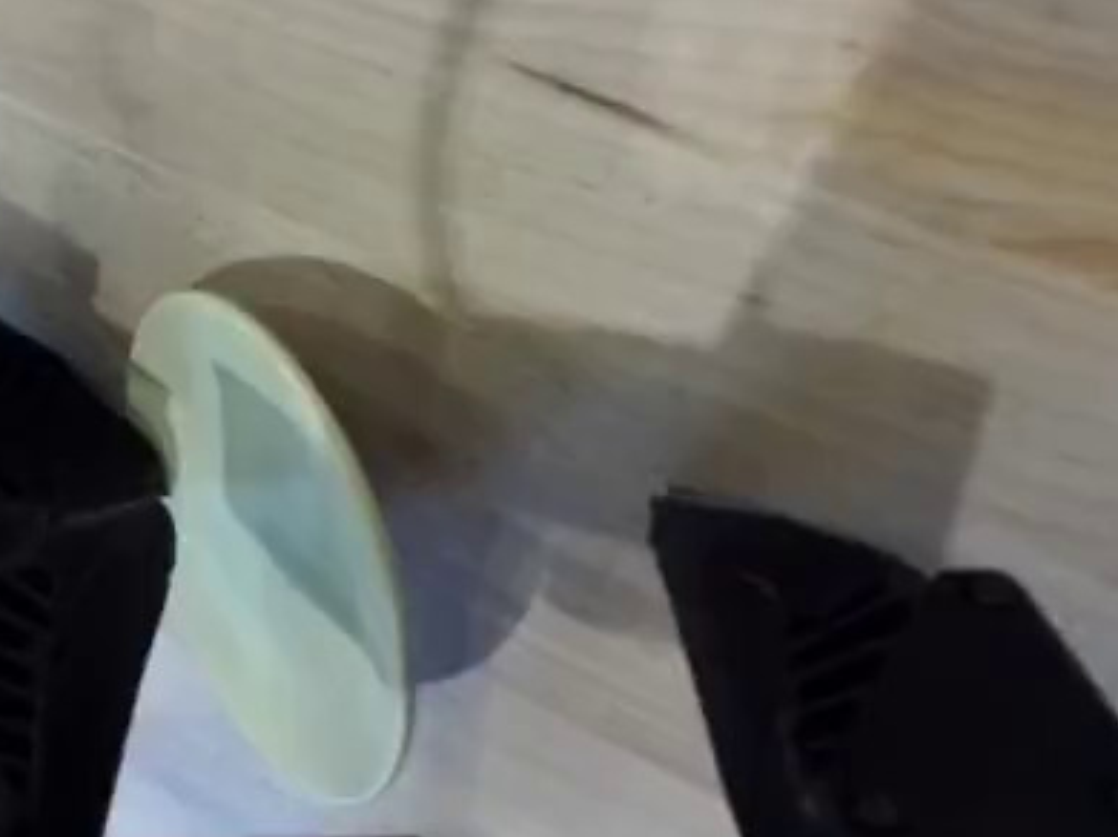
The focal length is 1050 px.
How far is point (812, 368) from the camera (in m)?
0.185
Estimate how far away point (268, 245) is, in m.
0.223
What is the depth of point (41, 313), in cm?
26.1
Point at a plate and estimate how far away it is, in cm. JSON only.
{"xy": [293, 566], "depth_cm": 22.6}
